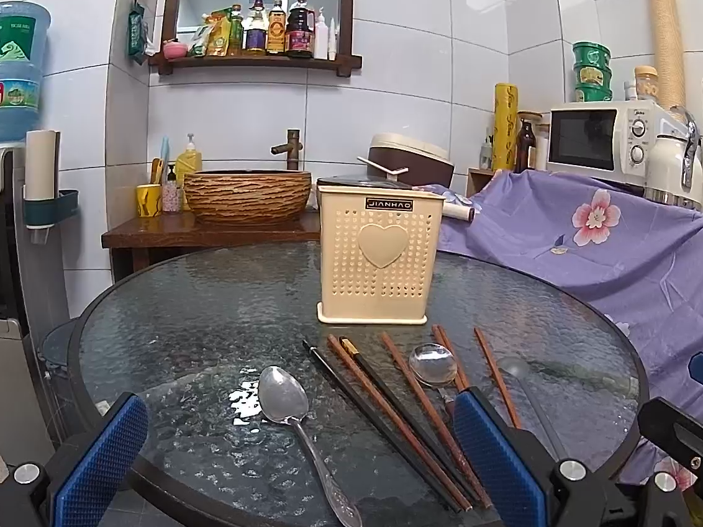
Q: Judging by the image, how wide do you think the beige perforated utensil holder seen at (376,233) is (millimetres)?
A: The beige perforated utensil holder seen at (376,233) measures 132 mm across.
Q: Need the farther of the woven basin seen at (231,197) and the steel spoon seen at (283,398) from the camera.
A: Seen from the camera, of the woven basin seen at (231,197) and the steel spoon seen at (283,398) the further one is the woven basin.
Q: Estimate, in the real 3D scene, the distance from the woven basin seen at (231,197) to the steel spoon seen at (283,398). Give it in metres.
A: The segment joining the woven basin seen at (231,197) and the steel spoon seen at (283,398) has a length of 0.779 m.
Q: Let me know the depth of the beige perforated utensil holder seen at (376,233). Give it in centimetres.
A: The range from the camera to the beige perforated utensil holder seen at (376,233) is 41.2 cm.
